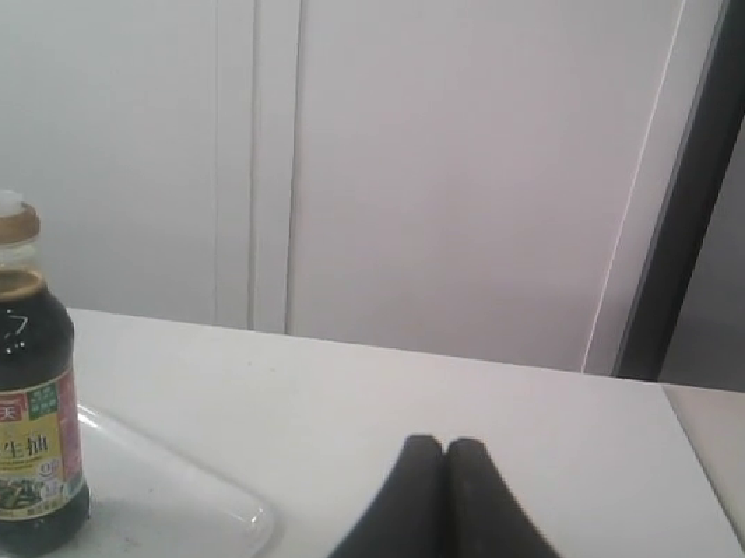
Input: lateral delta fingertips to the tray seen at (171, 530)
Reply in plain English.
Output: My estimate is 187 millimeters to the left.
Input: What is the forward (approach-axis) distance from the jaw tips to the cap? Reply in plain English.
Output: Approx. 279 millimeters.
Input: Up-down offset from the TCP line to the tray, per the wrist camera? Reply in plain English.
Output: Move 245 millimeters down.
